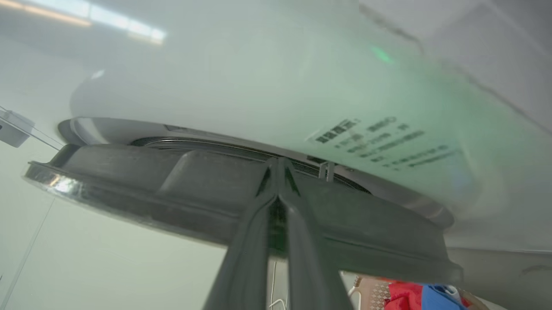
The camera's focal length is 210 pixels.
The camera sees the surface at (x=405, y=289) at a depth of 45 cm.
